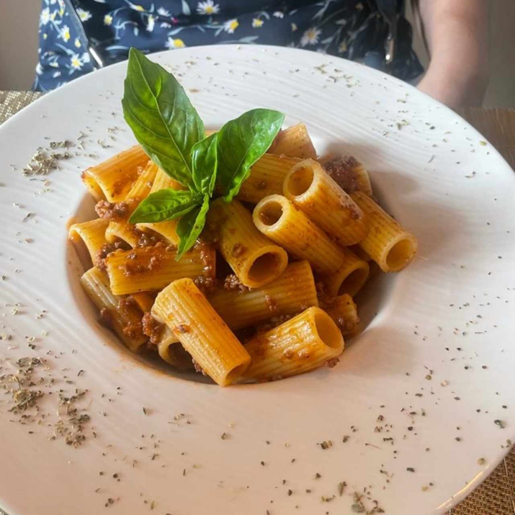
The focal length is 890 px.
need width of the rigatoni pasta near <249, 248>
Approximately 5.5 inches.

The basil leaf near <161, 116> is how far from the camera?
Approximately 14.6 inches.

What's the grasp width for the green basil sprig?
Approximately 2.9 inches.

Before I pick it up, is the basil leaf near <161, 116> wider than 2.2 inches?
No.

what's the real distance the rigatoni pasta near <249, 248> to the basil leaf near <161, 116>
Approximately 2.6 inches.

